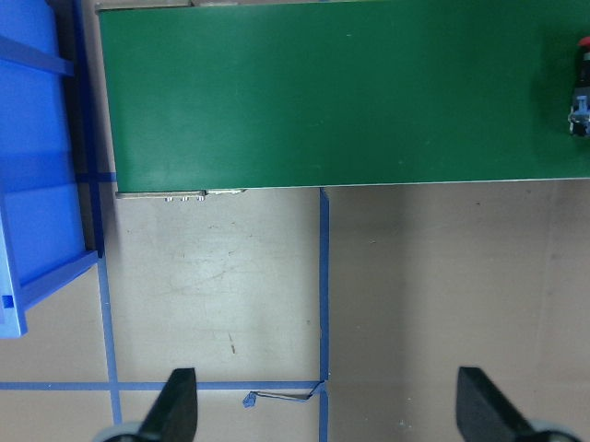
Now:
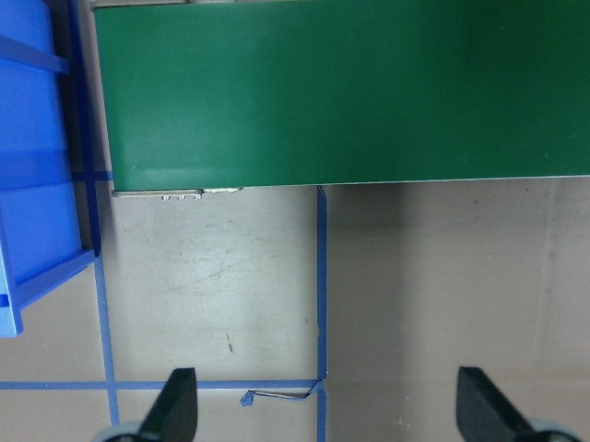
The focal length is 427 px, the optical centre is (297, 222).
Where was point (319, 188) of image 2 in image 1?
[321, 189]
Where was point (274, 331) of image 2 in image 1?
[276, 333]
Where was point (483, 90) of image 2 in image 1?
[485, 92]
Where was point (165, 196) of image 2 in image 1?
[168, 198]
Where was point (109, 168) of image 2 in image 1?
[113, 170]
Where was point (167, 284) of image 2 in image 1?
[170, 285]
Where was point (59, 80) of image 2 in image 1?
[63, 82]
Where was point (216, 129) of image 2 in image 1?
[219, 131]
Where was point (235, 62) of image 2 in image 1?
[238, 64]
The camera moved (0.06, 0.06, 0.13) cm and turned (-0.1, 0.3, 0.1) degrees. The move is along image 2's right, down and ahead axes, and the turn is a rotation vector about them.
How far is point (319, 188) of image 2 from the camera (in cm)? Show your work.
Match in image 1: (321, 189)
Lens distortion: small
Corrected for the turn = (321, 189) rotated by (0.1, -0.3, -0.1) degrees = (319, 188)
Parallax in x = 319 - 319 = 0 px, too small to triangulate
Estimated depth ≈ 44.2 cm
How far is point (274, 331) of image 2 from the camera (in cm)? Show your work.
Match in image 1: (276, 333)
Lens distortion: small
Corrected for the turn = (276, 333) rotated by (0.1, -0.3, -0.1) degrees = (274, 332)
Parallax in y = 332 - 331 = 1 px, too small to triangulate
Estimated depth ≈ 47.3 cm
